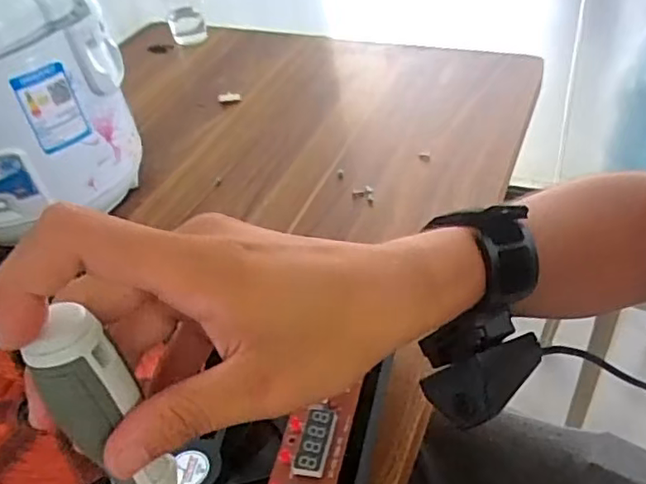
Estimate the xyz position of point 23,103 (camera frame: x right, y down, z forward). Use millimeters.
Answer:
(-238, -108, 544)

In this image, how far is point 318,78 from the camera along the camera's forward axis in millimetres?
823

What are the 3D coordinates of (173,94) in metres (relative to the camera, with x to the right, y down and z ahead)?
(-0.181, -0.180, 0.820)

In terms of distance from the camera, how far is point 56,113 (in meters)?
0.566

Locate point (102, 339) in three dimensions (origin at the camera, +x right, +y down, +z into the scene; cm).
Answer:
(-6.8, 3.2, 20.1)

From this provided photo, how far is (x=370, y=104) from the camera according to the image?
729 millimetres

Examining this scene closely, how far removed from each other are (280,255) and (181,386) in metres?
0.055

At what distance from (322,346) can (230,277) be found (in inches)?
1.55

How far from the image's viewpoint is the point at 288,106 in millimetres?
772

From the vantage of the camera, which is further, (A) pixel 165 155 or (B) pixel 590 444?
(A) pixel 165 155

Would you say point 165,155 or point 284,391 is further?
point 165,155

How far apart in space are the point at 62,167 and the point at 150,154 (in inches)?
5.94

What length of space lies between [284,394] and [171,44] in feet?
2.841

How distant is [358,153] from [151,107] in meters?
0.281

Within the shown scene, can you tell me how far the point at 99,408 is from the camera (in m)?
0.201

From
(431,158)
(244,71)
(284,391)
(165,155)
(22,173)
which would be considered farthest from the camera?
(244,71)

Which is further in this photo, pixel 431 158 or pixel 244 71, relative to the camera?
pixel 244 71

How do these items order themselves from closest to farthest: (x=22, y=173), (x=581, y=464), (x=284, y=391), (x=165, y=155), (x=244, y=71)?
(x=284, y=391), (x=581, y=464), (x=22, y=173), (x=165, y=155), (x=244, y=71)

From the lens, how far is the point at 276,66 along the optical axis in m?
0.858

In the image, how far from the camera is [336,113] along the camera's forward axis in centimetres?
72.8

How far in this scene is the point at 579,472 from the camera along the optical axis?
19.40 inches

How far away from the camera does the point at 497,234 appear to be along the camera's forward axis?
26.7 cm

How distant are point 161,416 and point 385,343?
0.081 meters
